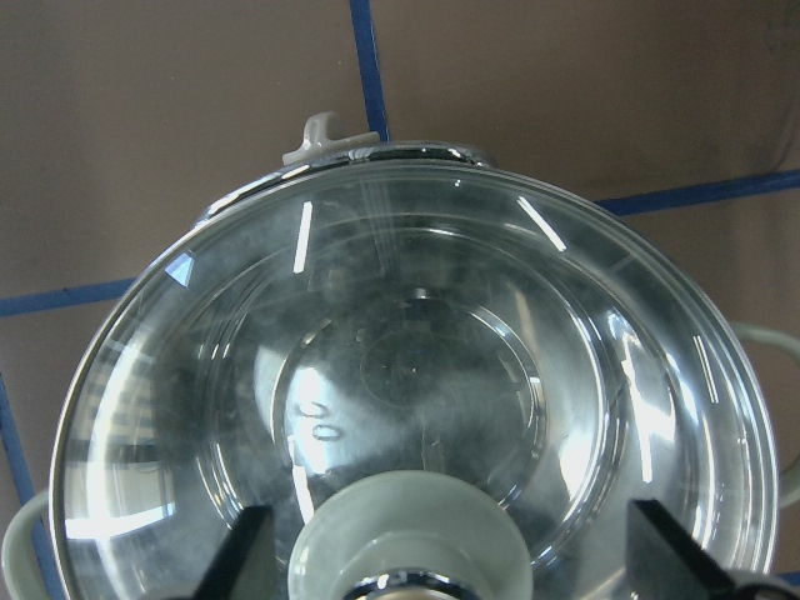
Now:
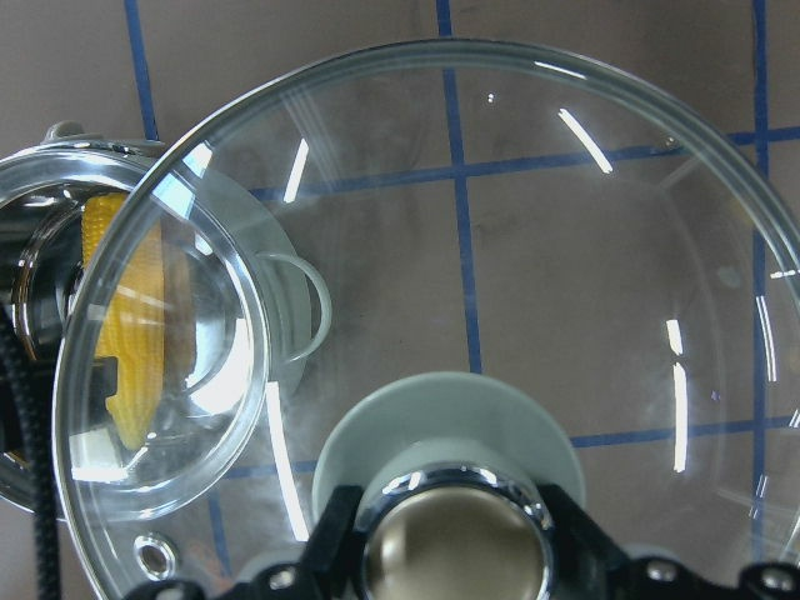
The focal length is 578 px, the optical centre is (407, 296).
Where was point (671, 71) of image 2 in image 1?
out of view
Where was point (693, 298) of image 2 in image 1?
out of view
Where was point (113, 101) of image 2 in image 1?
[321, 85]
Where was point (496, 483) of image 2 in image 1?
moved
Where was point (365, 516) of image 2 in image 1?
moved
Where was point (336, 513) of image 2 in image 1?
moved
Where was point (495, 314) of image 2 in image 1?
out of view
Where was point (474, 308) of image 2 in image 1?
out of view
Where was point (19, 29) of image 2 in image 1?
out of view
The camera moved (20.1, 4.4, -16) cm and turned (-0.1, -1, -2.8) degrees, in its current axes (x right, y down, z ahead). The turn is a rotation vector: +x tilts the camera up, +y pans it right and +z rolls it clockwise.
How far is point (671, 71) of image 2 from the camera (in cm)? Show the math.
In image 1: out of view, so can't triangulate
Depth ≈ 44.3 cm
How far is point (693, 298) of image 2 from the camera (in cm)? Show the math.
In image 1: out of view, so can't triangulate
Depth ≈ 46.8 cm
